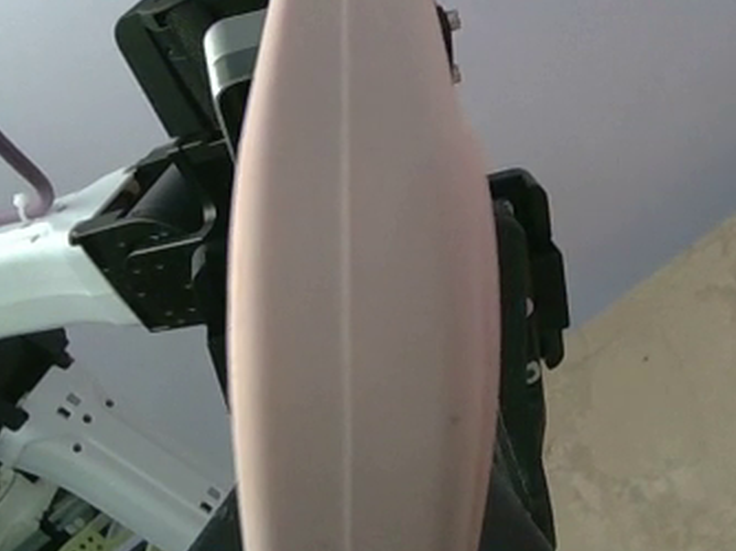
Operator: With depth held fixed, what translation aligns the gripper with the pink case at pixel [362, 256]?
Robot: Left: 0.1 centimeters, up: 4.5 centimeters.
